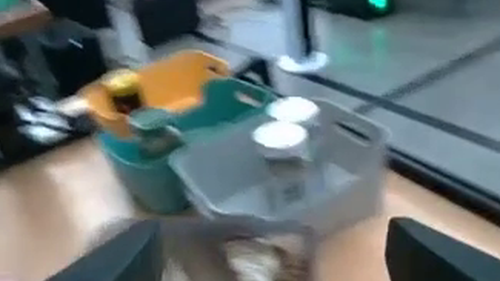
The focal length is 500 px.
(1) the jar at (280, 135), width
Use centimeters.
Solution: 4.0 cm
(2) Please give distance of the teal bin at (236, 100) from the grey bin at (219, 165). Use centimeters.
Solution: 14.9 cm
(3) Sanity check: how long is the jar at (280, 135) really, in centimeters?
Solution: 8.0 cm
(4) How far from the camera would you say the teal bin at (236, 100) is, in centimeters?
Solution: 69.0 cm
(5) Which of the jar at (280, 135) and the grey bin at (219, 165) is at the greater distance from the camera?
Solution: the grey bin
